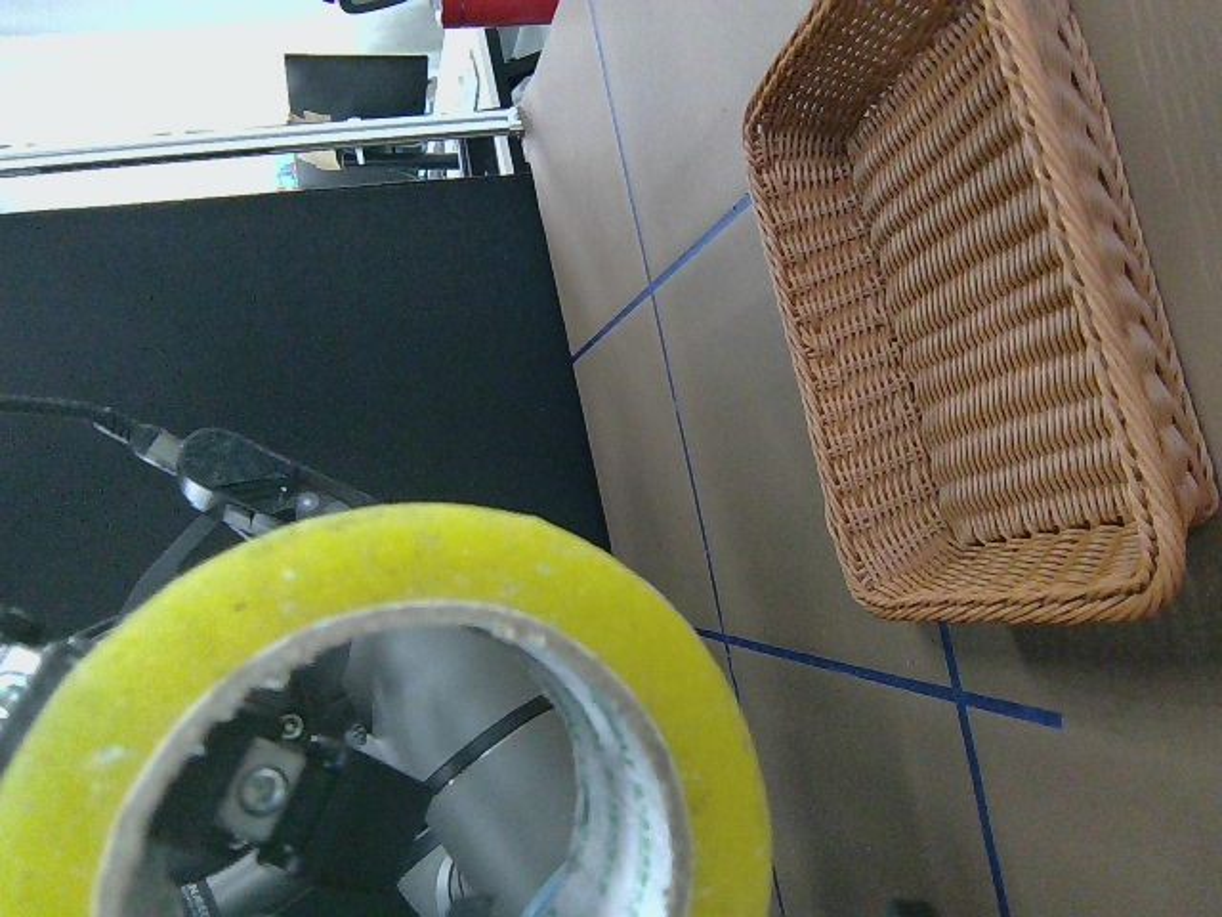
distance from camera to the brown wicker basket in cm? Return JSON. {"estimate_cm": 48.8}
